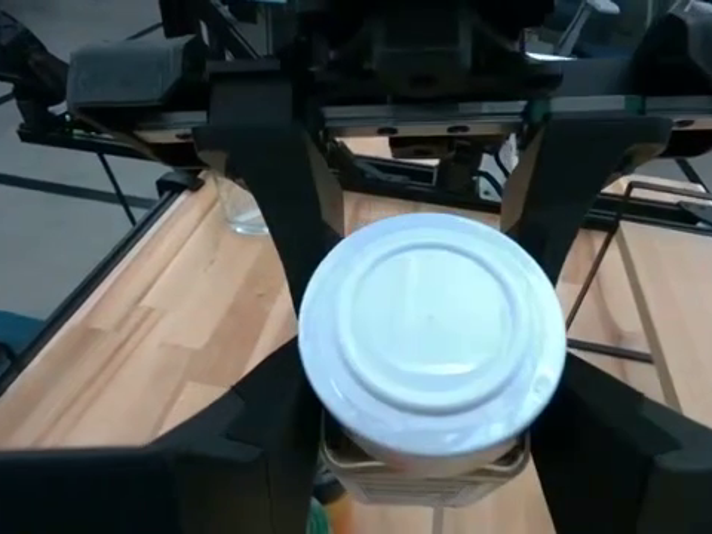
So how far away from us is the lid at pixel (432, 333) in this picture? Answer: 8.0 cm
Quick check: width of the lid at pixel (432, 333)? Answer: 4.4 cm
